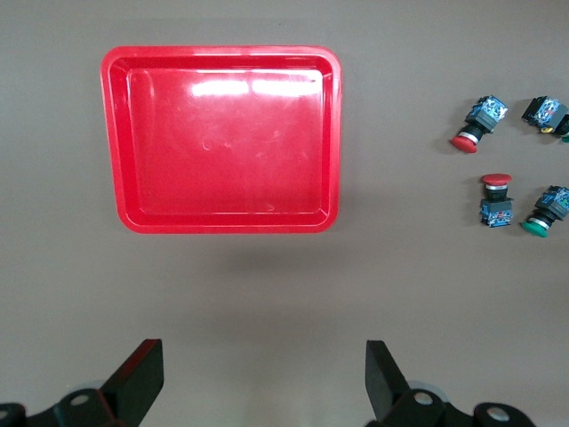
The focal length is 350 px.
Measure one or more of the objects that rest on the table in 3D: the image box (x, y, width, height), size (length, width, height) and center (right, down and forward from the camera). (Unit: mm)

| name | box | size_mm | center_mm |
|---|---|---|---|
| red plastic tray | [100, 46, 241, 187] | [331, 261, 28] | [-85, -102, 510] |

